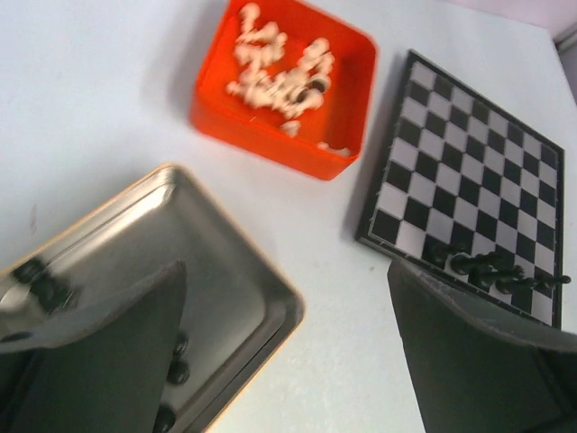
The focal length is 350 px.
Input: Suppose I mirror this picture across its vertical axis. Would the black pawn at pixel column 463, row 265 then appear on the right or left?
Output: left
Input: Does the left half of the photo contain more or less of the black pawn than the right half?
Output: less
